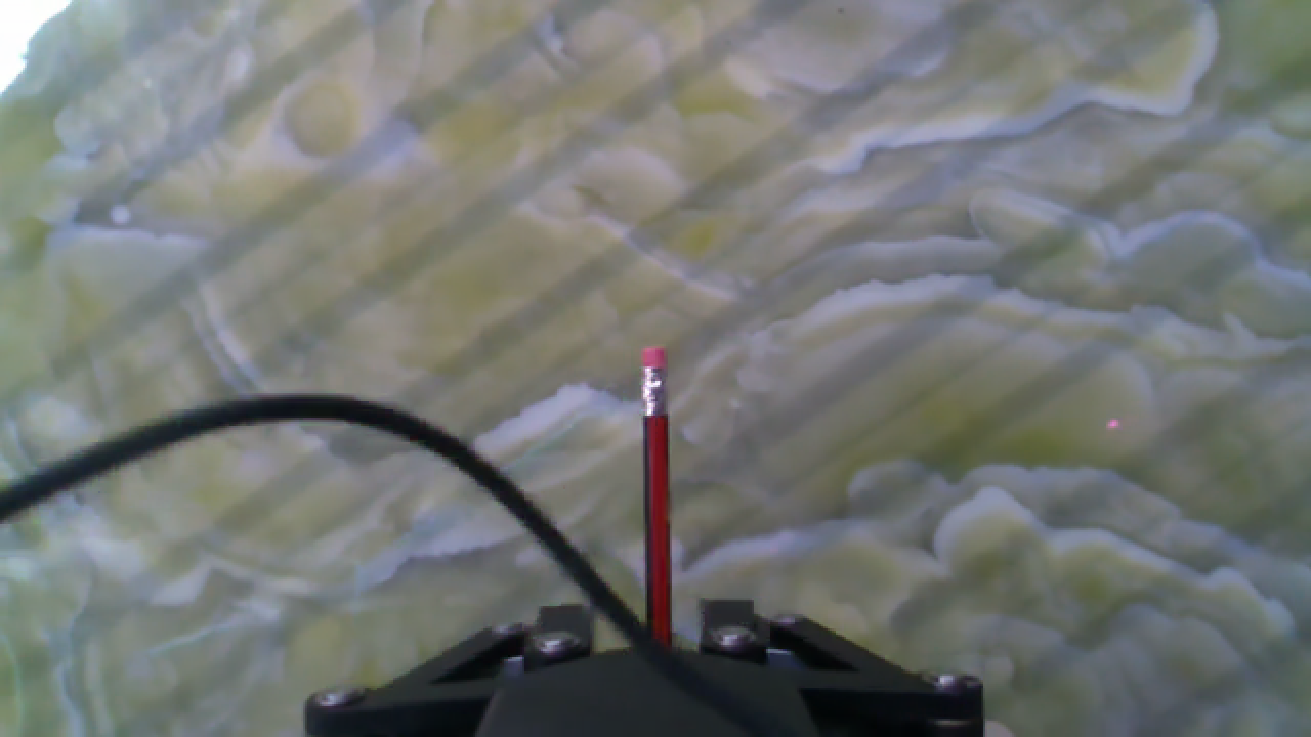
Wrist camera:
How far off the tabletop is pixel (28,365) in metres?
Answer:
Roughly 0.000 m
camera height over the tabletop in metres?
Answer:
Roughly 0.320 m
